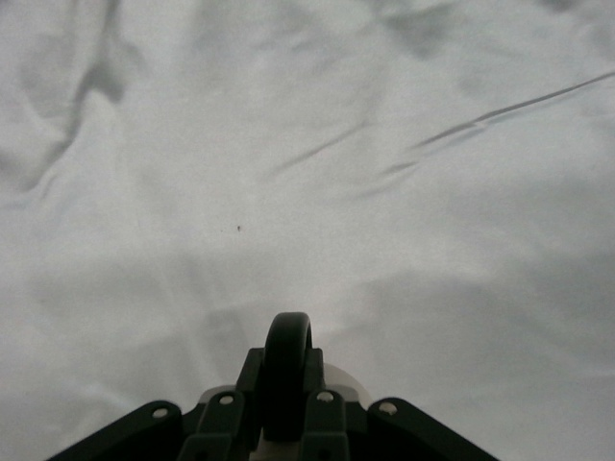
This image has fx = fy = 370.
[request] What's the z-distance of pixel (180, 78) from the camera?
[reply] 25.4 centimeters
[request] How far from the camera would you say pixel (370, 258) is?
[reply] 25.9 centimeters
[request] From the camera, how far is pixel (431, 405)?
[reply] 26.5 centimeters
